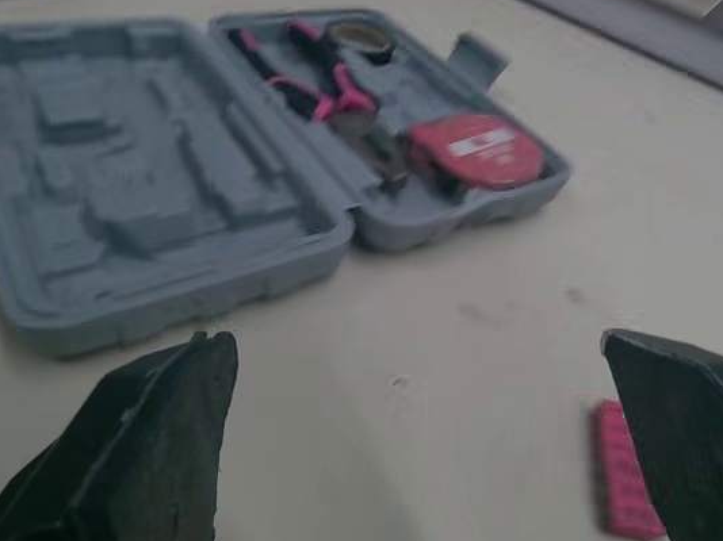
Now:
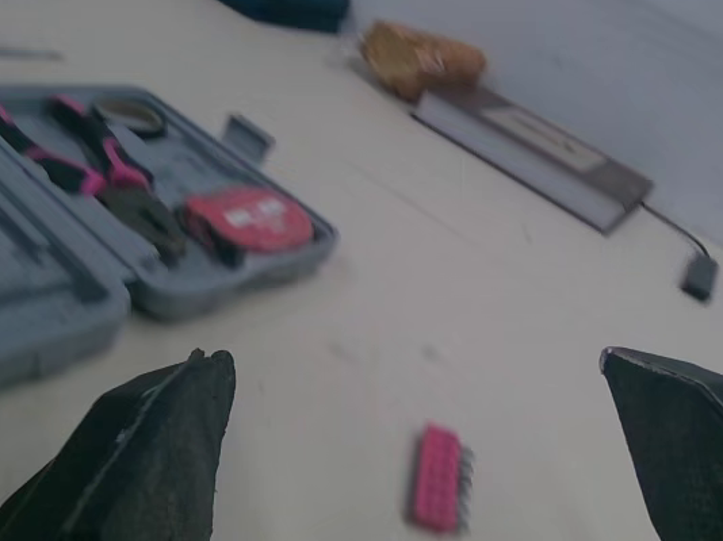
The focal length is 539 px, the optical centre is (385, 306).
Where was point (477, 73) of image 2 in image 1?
out of view
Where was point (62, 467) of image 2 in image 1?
on the gripper
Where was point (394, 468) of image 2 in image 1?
[569, 459]
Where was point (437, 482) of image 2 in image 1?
[631, 477]
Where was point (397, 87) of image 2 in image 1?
out of view
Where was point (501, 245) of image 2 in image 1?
[622, 136]
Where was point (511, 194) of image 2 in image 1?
[617, 65]
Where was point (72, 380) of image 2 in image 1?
hidden
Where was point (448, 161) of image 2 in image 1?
[537, 36]
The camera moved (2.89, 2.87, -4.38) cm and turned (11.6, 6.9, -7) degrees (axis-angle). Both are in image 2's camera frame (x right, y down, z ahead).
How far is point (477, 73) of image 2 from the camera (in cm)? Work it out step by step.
In image 1: out of view, so can't triangulate
Estimated depth: about 69.7 cm
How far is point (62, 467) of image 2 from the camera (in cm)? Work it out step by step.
In image 1: it moves with the camera, so can't triangulate
Estimated depth: about 5.8 cm
